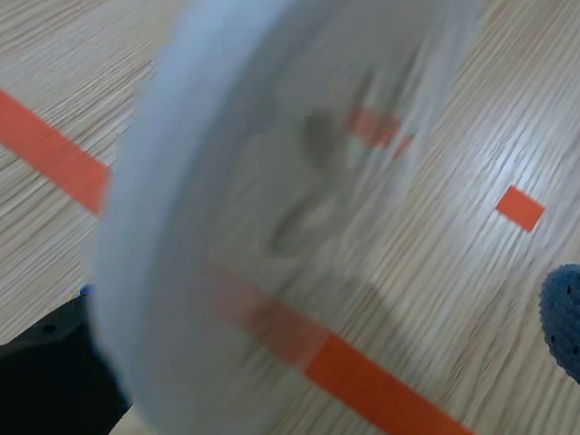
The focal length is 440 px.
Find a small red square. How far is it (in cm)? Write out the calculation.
Location: (523, 210)
Opposite edges: (503, 197), (537, 220)
Size in the image = √((537 − 503)² + (220 − 197)²) = 41 px
True size ≈ 1.9 cm
Depth = focal length × true size ÷ size in the image = 440 × 1.9 ÷ 41 = 20.4 cm
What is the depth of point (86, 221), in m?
0.181
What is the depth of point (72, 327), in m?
0.076
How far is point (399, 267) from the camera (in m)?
0.189
